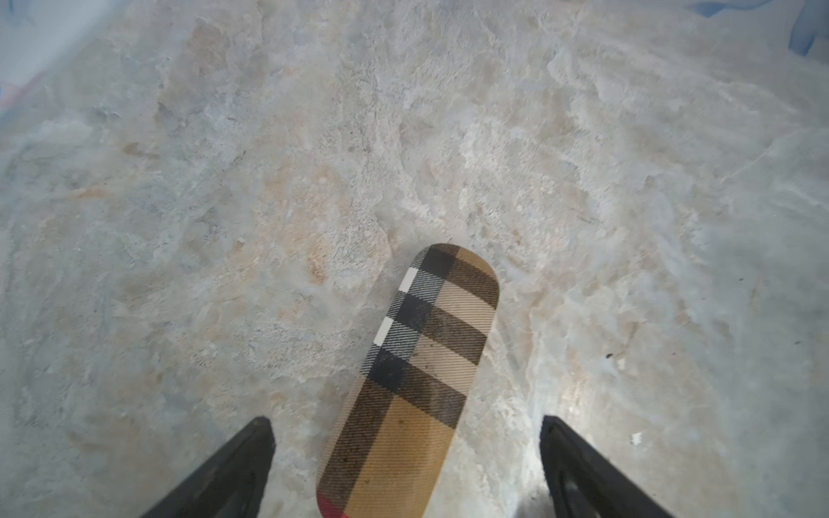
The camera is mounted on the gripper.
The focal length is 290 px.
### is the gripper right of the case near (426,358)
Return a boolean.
false

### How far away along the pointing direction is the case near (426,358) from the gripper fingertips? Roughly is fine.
Roughly 6 centimeters.

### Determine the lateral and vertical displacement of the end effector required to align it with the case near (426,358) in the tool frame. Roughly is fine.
1 centimeter right, then 3 centimeters down.

